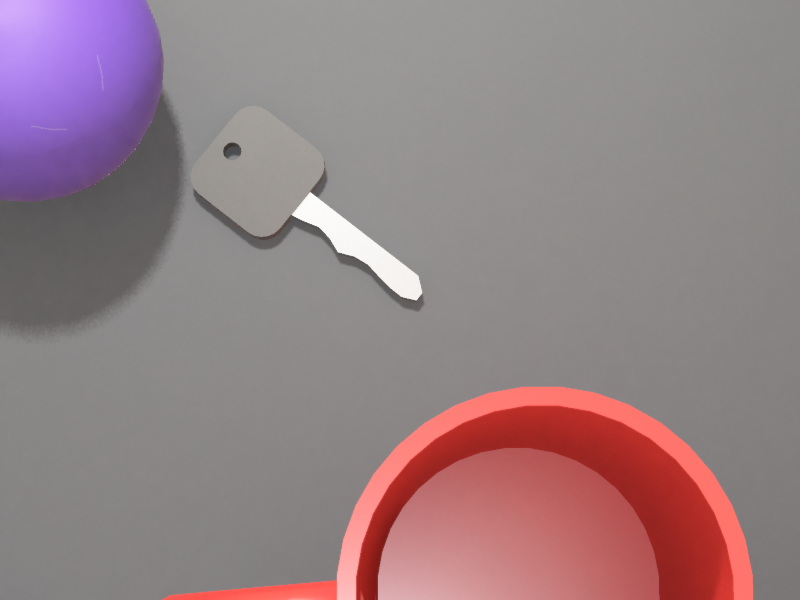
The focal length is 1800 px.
How much distance separates the camera from the key near column 284, row 192?
It's about 394 mm away.

Now find how far pixel column 481, row 596 is from pixel column 185, row 320.
roughly 87 mm

What's the range from the camera to pixel column 20, row 537?
About 388 mm from the camera.

If I'm looking through this camera, how far away is pixel column 185, row 320?
Pixel column 185, row 320 sits about 394 mm away.

What distance is pixel column 481, row 596 from the camera at?
Close to 380 mm.

Judging from the image, how far is pixel column 746, row 519 from the key near column 284, row 192?
Estimated: 122 mm.

i need the depth for pixel column 379, row 533
335 mm, roughly.

Order pixel column 296, row 559 and pixel column 731, row 526 by distance to the camera: which is closest?
Looks like pixel column 731, row 526.

